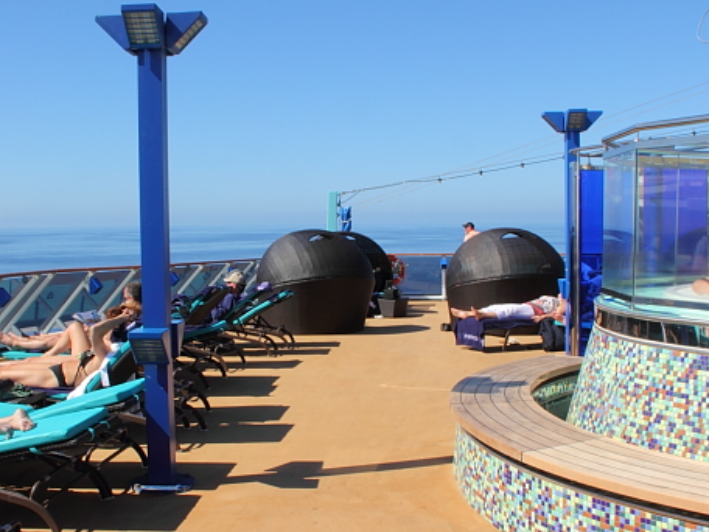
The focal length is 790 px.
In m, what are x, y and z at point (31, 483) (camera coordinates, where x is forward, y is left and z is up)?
(4.85, 2.03, -1.36)

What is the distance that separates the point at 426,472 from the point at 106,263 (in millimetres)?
60692

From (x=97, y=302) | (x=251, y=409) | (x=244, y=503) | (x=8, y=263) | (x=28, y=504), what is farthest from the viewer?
(x=8, y=263)

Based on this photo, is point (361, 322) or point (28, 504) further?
point (361, 322)

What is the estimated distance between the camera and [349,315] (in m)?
12.1

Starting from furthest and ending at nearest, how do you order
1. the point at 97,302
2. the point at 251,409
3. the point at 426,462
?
the point at 97,302
the point at 251,409
the point at 426,462

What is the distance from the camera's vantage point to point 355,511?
4431mm

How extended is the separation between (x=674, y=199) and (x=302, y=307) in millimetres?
7442

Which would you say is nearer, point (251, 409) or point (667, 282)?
point (667, 282)

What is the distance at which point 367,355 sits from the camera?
1013 centimetres

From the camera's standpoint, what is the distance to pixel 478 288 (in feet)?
38.0

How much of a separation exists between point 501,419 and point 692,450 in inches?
39.9

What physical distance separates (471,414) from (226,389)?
397cm

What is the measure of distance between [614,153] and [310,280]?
22.3 ft

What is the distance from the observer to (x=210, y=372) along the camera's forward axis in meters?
9.04

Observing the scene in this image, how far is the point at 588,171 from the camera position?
28.5 ft

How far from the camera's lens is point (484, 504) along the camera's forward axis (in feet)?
14.2

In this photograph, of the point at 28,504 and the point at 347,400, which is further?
the point at 347,400

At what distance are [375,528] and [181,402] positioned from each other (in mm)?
2791

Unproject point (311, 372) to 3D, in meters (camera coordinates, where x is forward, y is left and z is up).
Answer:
(8.96, 0.49, -1.22)

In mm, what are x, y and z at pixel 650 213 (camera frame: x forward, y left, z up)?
(5085, -1877, 327)

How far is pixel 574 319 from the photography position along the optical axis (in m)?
8.53

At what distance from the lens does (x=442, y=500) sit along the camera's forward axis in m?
4.63
